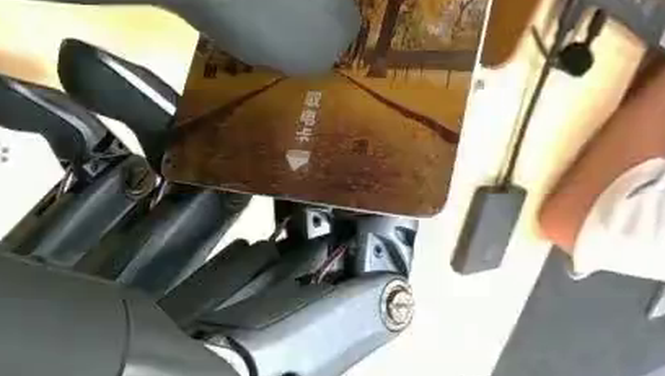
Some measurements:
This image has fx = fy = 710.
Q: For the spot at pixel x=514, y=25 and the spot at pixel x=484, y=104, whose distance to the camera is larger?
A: spot at pixel x=484, y=104
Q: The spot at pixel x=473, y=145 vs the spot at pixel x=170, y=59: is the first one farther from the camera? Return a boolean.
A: true
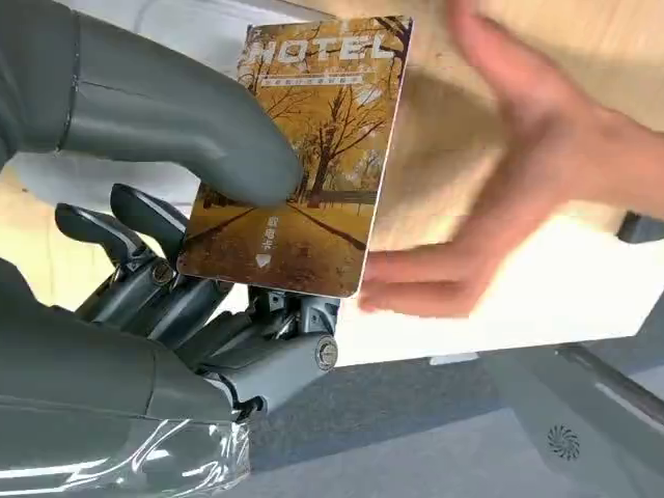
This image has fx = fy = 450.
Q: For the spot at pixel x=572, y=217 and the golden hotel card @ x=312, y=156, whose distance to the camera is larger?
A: spot at pixel x=572, y=217
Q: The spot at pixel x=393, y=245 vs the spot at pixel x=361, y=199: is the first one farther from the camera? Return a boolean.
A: true
